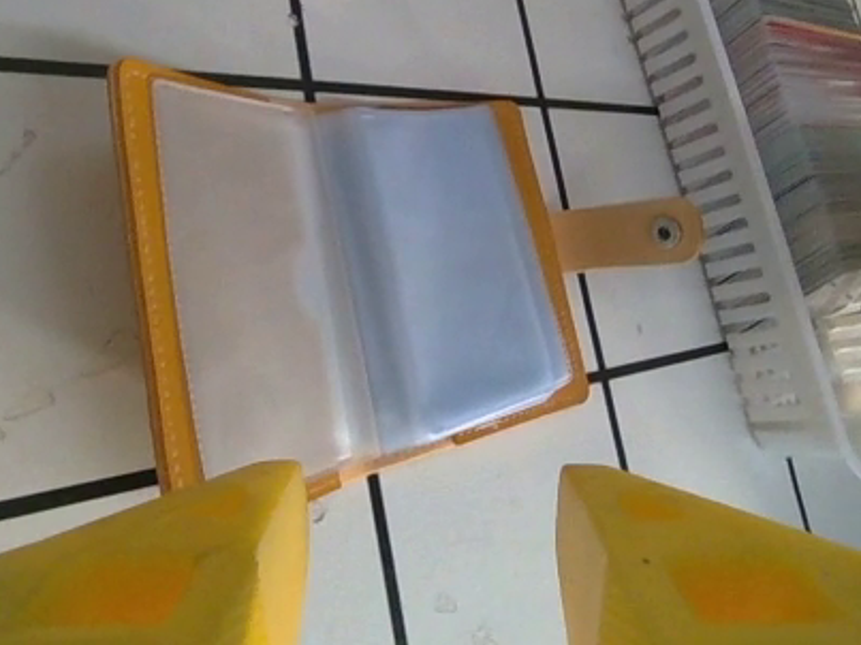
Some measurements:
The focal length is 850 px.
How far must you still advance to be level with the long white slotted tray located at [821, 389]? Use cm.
16.9 cm
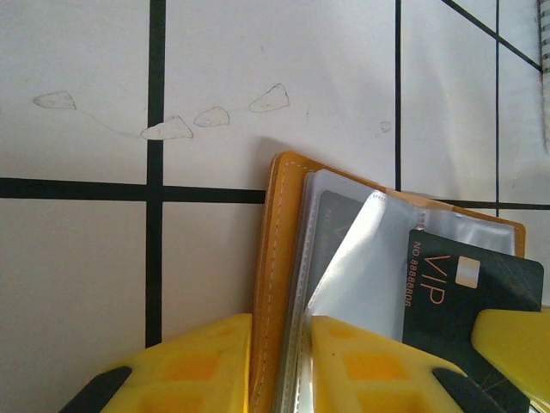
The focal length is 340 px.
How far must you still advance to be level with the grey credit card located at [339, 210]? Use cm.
2.1 cm
